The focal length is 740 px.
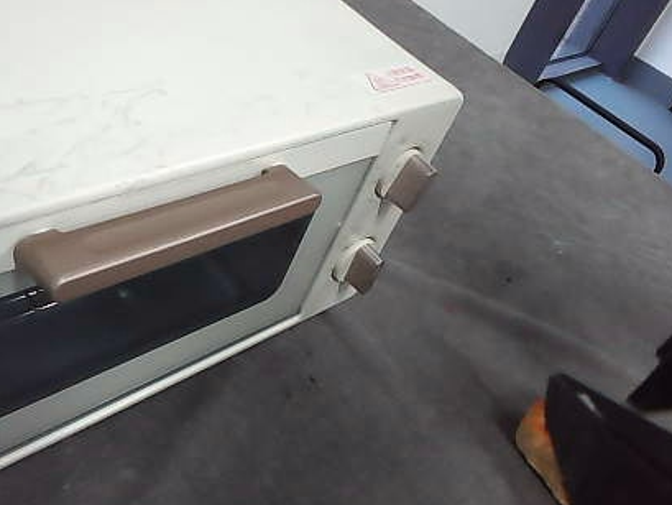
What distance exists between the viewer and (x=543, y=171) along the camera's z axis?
2.808 ft

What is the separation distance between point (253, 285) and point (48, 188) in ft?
0.601

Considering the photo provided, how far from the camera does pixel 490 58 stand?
104.8 centimetres

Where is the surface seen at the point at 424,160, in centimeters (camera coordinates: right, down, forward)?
(5.2, -5.4, 44.4)

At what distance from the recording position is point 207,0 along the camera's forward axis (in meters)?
0.415

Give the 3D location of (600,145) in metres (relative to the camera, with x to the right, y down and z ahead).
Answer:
(0.328, -0.134, 0.960)

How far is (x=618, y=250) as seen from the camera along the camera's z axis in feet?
2.575

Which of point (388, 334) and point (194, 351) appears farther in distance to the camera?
point (388, 334)

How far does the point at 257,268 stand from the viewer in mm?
421

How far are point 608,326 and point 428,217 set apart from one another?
18.2 centimetres

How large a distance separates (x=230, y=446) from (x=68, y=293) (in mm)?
228

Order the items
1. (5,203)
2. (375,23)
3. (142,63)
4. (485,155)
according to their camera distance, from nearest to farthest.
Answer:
1. (5,203)
2. (142,63)
3. (485,155)
4. (375,23)

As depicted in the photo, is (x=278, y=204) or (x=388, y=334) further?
(x=388, y=334)

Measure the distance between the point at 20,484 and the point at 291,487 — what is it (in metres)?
0.153

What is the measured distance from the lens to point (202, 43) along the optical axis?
37.5 cm

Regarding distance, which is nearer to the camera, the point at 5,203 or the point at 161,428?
the point at 5,203

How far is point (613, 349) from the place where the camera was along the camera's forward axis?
2.173 feet

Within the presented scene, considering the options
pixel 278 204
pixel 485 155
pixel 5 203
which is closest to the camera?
pixel 5 203

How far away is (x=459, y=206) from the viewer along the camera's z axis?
74.4 centimetres

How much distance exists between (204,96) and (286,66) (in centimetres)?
6.4

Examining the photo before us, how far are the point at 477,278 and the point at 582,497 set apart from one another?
1.849 feet

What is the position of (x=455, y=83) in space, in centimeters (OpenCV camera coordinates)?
(15.1, -21.5, 95.6)

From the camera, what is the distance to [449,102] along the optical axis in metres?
0.432
